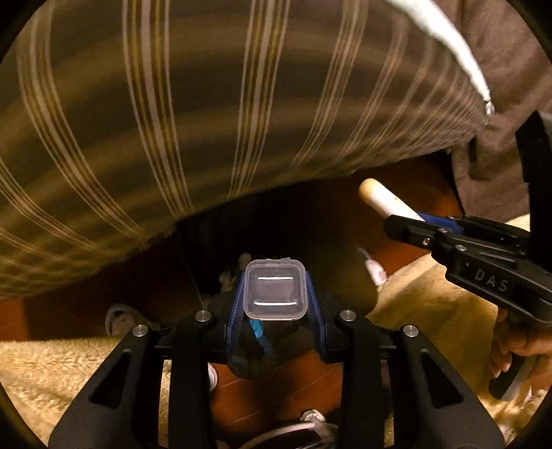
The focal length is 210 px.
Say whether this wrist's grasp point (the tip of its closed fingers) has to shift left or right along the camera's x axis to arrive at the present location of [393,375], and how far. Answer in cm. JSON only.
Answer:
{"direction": "right", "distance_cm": 4.3}

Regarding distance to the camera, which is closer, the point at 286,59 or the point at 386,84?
the point at 286,59

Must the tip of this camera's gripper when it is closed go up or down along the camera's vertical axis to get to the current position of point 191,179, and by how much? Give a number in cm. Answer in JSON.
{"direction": "up", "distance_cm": 5.7}

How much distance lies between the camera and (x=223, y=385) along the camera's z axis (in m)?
0.33

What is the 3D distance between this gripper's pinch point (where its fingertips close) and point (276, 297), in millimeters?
27

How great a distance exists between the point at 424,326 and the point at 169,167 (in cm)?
31.9

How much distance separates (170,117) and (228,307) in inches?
3.16

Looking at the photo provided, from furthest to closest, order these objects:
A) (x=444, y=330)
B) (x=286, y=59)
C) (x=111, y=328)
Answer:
(x=111, y=328) → (x=444, y=330) → (x=286, y=59)

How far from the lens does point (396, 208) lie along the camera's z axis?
14.8cm

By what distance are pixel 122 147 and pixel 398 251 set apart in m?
0.64

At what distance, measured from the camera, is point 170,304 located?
1.168 ft

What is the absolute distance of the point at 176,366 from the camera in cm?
4.8

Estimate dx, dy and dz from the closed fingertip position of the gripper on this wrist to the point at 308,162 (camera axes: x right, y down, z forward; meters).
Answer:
(0.023, -0.078, 0.017)

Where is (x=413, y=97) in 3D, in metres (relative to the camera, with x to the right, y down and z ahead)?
(0.108, -0.099, 0.120)

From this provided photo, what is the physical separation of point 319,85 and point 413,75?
3.32 inches

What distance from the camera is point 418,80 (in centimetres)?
10.3

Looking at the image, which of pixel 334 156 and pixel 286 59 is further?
pixel 334 156

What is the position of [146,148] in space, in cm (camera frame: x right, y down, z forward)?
(-5.3, -3.0, 7.2)

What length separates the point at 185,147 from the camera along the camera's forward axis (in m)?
0.08

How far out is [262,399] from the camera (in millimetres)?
328

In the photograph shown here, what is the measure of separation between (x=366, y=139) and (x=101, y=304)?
1.711 ft

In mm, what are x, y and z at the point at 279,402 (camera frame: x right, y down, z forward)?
(6, 381, 331)

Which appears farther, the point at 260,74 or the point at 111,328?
the point at 111,328

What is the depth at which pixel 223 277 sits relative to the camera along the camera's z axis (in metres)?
0.37

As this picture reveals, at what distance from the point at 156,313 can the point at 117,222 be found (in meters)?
0.33

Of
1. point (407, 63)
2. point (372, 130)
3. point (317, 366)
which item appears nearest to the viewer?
point (407, 63)

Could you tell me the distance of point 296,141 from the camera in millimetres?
115
